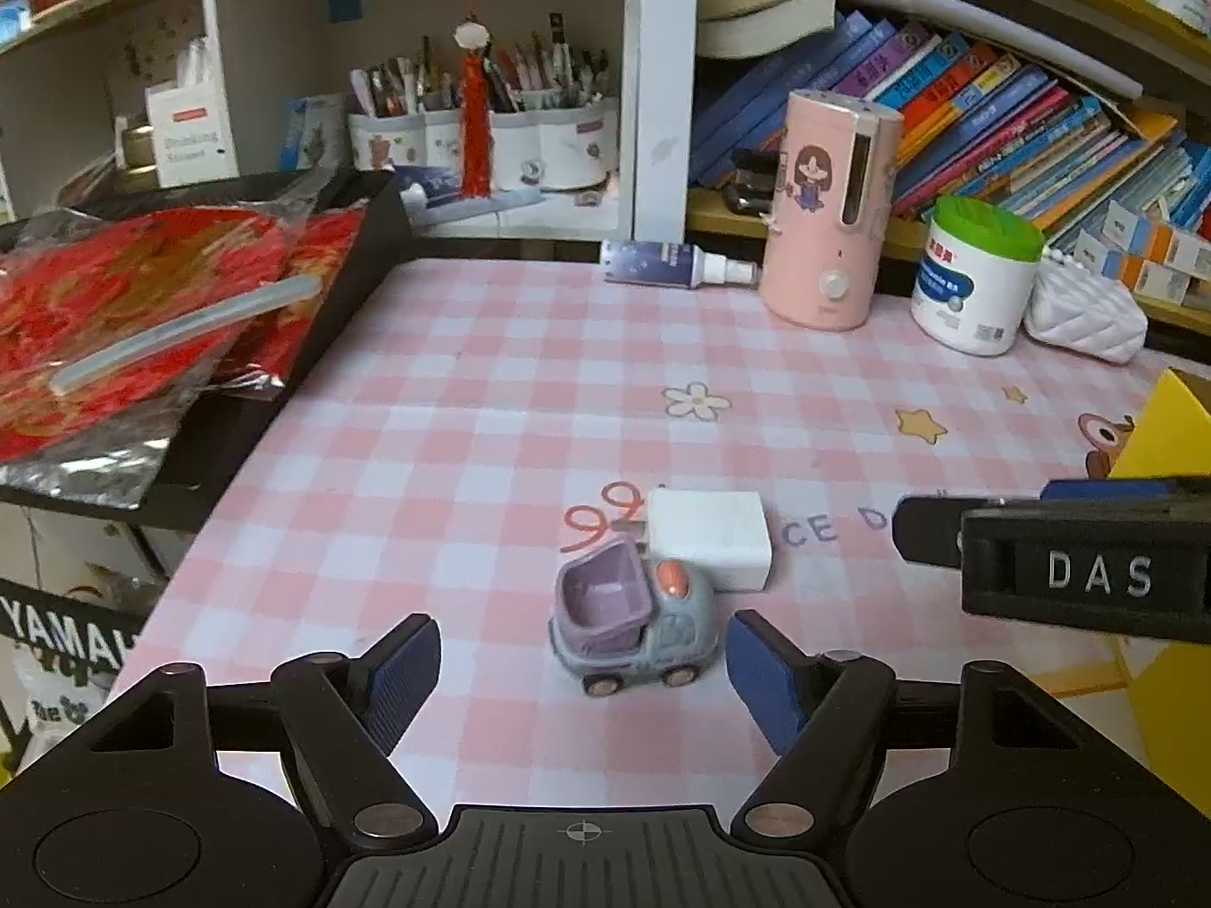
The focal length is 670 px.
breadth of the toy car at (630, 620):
5.9 centimeters
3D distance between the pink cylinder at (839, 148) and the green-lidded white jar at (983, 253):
13.1 centimeters
